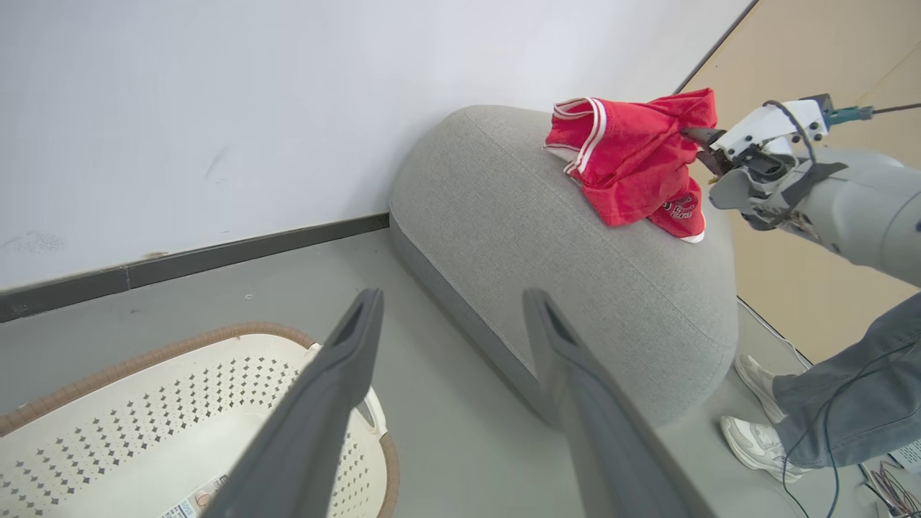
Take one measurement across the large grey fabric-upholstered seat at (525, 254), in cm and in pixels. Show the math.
Physical span ≈ 53.4 cm
Endpoints: (396, 182), (728, 367)
Span in pixels = sqrt((728 - 396)^2 + (367 - 182)^2) = 380 px
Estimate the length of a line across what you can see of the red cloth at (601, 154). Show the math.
Physical span ≈ 16.5 cm
Endpoints: (547, 148), (686, 164)
Span in pixels = sqrt((686 - 547)^2 + (164 - 148)^2) = 140 px
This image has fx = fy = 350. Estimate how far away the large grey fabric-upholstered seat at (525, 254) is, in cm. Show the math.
Distance from the camera = focal length * physical span / span in pixels = 350 * 53.4 / 380 = 49.2 cm
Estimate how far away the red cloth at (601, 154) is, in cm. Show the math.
Distance from the camera = focal length * physical span / span in pixels = 350 * 16.5 / 140 = 41.2 cm
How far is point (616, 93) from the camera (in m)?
1.086
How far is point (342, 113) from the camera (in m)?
0.450
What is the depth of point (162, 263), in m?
0.431
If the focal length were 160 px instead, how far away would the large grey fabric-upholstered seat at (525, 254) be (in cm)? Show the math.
Distance from the camera = focal length * physical span / span in pixels = 160 * 53.4 / 380 = 22.5 cm
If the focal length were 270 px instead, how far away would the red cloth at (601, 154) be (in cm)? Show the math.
Distance from the camera = focal length * physical span / span in pixels = 270 * 16.5 / 140 = 31.8 cm
